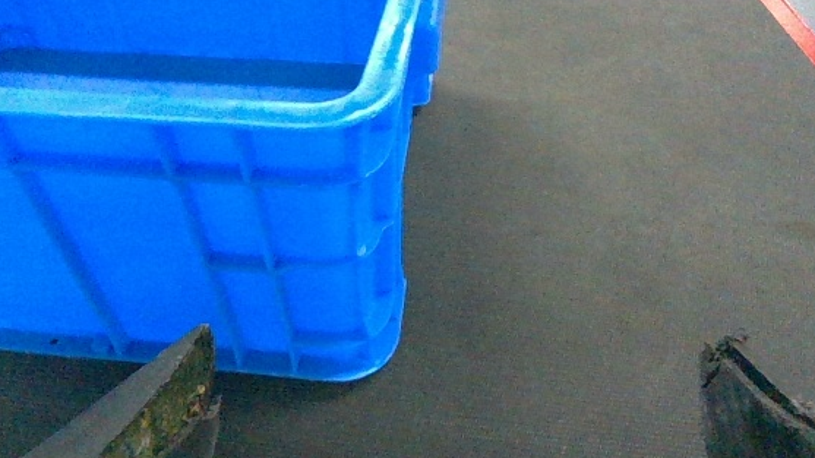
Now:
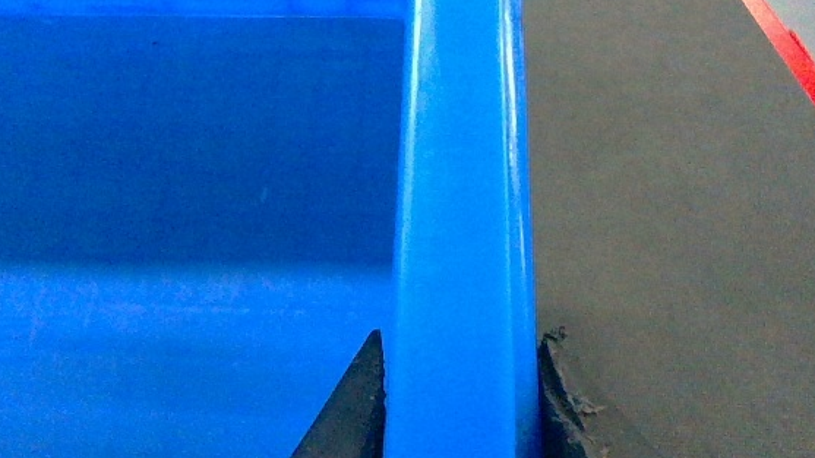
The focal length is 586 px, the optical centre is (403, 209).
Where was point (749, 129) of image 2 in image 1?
[727, 47]
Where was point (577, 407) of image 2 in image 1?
on the gripper
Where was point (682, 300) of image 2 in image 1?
[650, 149]
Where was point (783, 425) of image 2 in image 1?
[731, 227]
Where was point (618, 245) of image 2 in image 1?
[596, 112]
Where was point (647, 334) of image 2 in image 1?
[616, 167]
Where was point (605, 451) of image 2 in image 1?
on the gripper
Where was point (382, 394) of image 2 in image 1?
on the gripper
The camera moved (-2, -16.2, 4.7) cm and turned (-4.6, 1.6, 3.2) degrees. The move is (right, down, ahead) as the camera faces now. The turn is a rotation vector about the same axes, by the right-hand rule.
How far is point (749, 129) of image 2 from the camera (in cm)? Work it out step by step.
Same point in image 1: (727, 47)
Lens distortion: small
Without the rotation = (727, 47) rotated by (4.6, -1.6, -3.2) degrees = (703, -20)
Shift in y = -20 - 129 = -149 px
Pixels from centre = -20 - 209 = -229 px
Depth = (focal length * move down - pixels from centre * move ahead) / shift = (586 * (-16.2) - (-229) * 4.7) / (-149) = (-9493.2 - (-1076.3)) / (-149) = -8416.9 / (-149) = 56.5 cm
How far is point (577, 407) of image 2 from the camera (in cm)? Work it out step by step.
Same point in image 1: it moves with the camera, so can't triangulate
Estimated depth: about 7.7 cm
